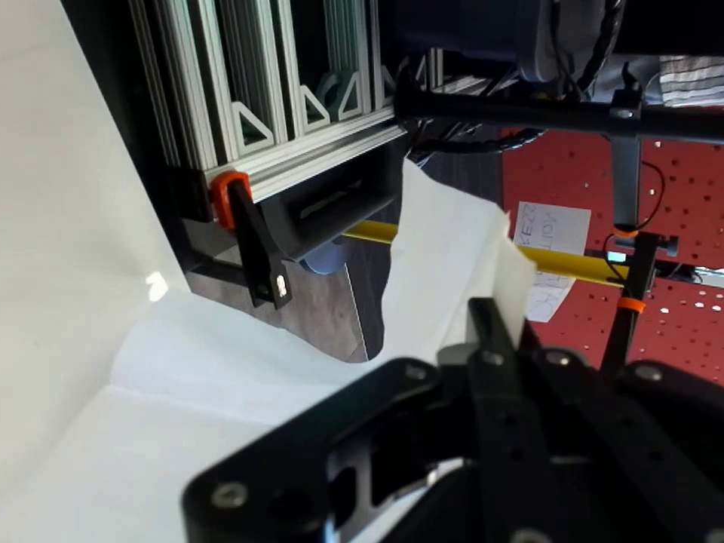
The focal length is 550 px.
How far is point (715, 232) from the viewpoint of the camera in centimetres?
274.4

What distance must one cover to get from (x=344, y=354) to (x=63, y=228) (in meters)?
1.949

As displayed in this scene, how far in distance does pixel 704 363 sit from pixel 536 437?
3.712 m

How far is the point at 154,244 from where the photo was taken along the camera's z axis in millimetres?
286

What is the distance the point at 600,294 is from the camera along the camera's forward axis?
3328 millimetres

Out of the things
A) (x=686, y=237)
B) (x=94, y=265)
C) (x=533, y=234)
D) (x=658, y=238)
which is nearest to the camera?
(x=94, y=265)

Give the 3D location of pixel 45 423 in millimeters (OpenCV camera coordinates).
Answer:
(-141, 68, 255)

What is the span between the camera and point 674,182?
8.961 ft

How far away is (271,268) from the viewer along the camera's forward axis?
0.406 metres

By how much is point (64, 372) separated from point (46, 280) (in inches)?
1.74

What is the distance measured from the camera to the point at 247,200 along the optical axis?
39.4 centimetres

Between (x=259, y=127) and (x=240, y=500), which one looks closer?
(x=240, y=500)

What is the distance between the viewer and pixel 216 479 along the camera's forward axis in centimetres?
9.0

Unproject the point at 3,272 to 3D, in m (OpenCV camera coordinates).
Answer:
(-0.142, 0.000, 0.229)

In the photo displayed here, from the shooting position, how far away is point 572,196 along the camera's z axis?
309.4 centimetres

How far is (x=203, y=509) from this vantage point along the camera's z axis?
8.3 cm

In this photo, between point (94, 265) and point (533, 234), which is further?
point (533, 234)

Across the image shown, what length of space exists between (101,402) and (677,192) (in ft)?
10.036

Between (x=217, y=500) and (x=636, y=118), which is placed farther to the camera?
(x=636, y=118)

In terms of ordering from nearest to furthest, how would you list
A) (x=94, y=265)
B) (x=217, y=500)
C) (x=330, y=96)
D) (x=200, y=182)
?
(x=217, y=500) → (x=94, y=265) → (x=200, y=182) → (x=330, y=96)

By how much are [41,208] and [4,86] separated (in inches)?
1.90

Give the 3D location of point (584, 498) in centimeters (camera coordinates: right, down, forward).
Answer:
(3.5, 3.6, 8.6)

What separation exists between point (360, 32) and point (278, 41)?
0.374ft
